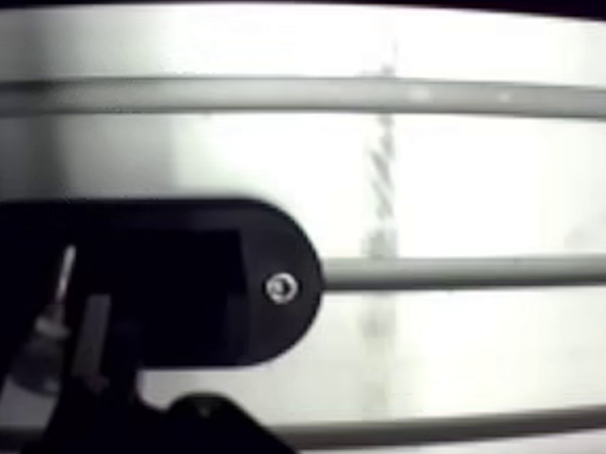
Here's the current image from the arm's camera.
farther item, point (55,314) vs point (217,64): point (217,64)
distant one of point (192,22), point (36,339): point (192,22)
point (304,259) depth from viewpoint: 21.2 centimeters
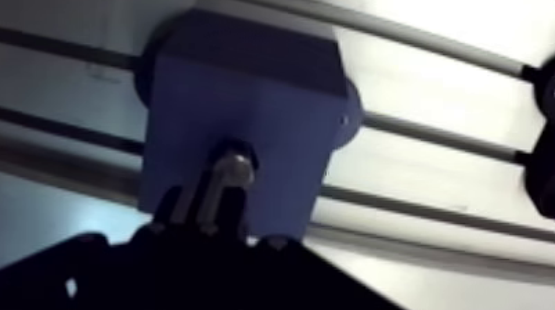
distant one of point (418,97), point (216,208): point (418,97)
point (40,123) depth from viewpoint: 29.3 centimeters
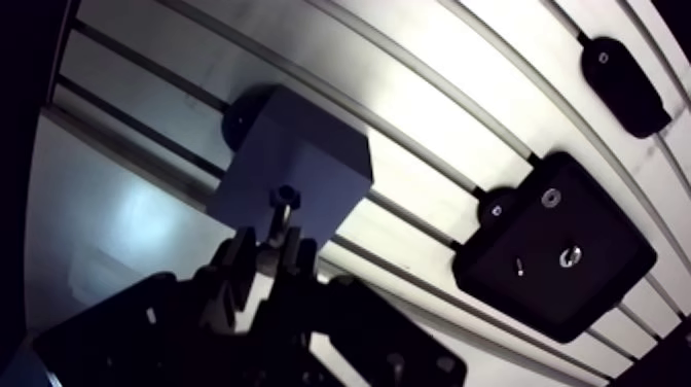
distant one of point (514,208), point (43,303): point (43,303)
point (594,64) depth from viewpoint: 23.7 centimeters
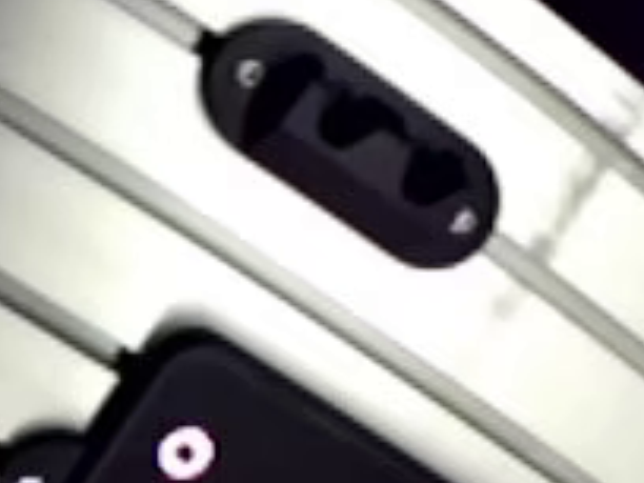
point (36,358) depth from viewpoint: 38.2 centimeters
